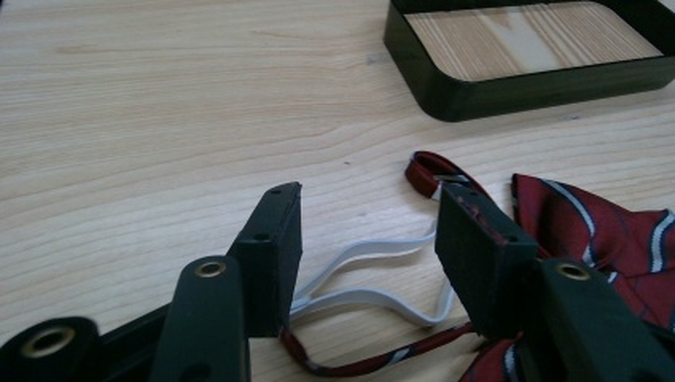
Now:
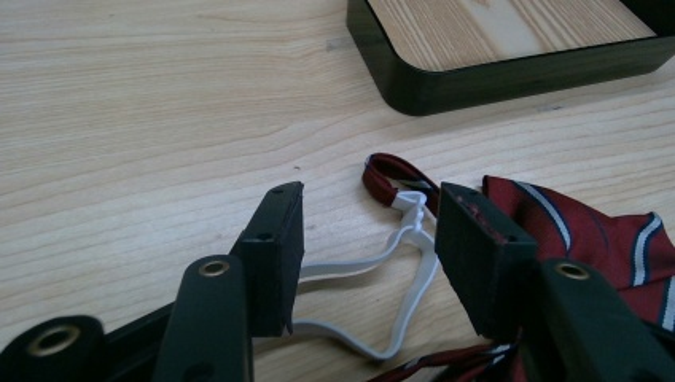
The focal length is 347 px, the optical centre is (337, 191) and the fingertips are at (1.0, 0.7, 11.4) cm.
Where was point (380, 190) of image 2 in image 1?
[423, 183]
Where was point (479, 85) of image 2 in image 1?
[507, 95]
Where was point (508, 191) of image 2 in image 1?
[536, 187]
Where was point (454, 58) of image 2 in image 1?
[482, 71]
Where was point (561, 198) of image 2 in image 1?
[584, 194]
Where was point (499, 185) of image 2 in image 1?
[527, 182]
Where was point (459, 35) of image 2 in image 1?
[485, 53]
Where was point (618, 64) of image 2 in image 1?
[629, 80]
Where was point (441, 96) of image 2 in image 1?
[471, 105]
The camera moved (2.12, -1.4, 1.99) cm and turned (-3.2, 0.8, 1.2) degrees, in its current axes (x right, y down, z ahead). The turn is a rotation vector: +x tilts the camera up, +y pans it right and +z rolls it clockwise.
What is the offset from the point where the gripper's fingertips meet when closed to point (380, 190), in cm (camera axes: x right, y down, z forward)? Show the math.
Match in image 1: (423, 183)
Lens distortion: small
Without the rotation = (423, 183) rotated by (3.2, -0.8, -1.2) degrees = (418, 162)
Disparity in x = 418 − 380 = 38 px
Pixels from centre = 418 − 337 = 81 px
Depth = (focal length × move right − pixels from centre × move ahead) / disparity = (347 × 2.12 − 81 × 1.99) / 38 = (735.64 − 161.19) / 38 = 574.45 / 38 = 15.1 cm
Right of the camera = (x − centre x) × depth / focal length = (380 − 337) × 15.1 / 347 = 1.9 cm
Down from the camera = (y − centre y) × depth / focal length = (190 − 191) × 15.1 / 347 = 0.0 cm
Offset = (right, down, depth) − fingertips = (1.9, 0.0, 15.1) − (1.0, 0.7, 11.4) = (0.9, -0.7, 3.7) cm
Between the fingers? no
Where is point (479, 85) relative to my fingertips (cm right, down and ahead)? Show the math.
Match in image 1: (507, 95)
Lens distortion: small
Without the rotation = (507, 95) rotated by (3.2, -0.8, -1.2) degrees = (502, 71)
Disparity in x = 502 − 479 = 23 px
Pixels from centre = 502 − 337 = 165 px
Depth = (focal length × move right − pixels from centre × move ahead) / disparity = (347 × 2.12 − 165 × 1.99) / 23 = (735.64 − 328.35) / 23 = 407.29 / 23 = 17.7 cm
Right of the camera = (x − centre x) × depth / focal length = (479 − 337) × 17.7 / 347 = 7.2 cm
Down from the camera = (y − centre y) × depth / focal length = (85 − 191) × 17.7 / 347 = -5.4 cm
Offset = (right, down, depth) − fingertips = (7.2, -5.4, 17.7) − (1.0, 0.7, 11.4) = (6.2, -6.1, 6.3) cm
Between the fingers? no
